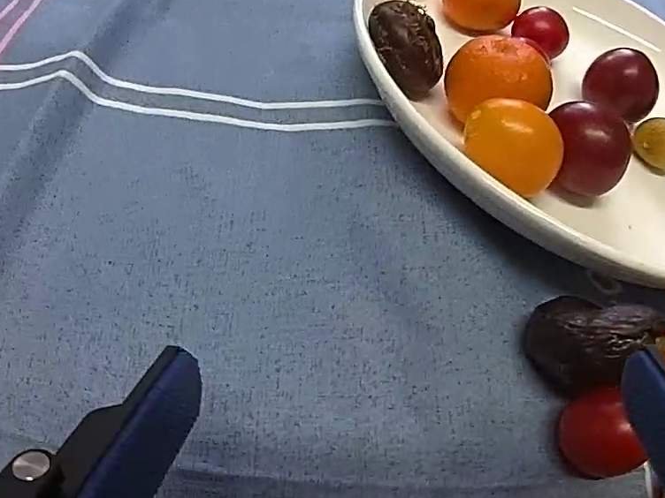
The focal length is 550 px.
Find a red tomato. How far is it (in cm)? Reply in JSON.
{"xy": [596, 434], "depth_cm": 14.1}
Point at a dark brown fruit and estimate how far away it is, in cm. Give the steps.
Position in the image: (400, 28)
Opposite edges: (386, 0), (431, 89)
Apparent size = √((431 − 386)² + (89 − 0)²) = 100 px
Physical size ≈ 4.3 cm
Depth = focal length × physical size / apparent size = 550 × 4.3 / 100 = 23.6 cm
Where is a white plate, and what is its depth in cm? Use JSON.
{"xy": [655, 231], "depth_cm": 22.6}
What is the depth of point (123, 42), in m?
0.215
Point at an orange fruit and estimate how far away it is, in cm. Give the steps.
Position in the image: (493, 64)
Opposite edges: (444, 84), (549, 66)
Apparent size = √((549 − 444)² + (84 − 66)²) = 107 px
Physical size ≈ 4.5 cm
Depth = focal length × physical size / apparent size = 550 × 4.5 / 107 = 23.1 cm
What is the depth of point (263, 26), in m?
0.254
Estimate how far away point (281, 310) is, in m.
0.161
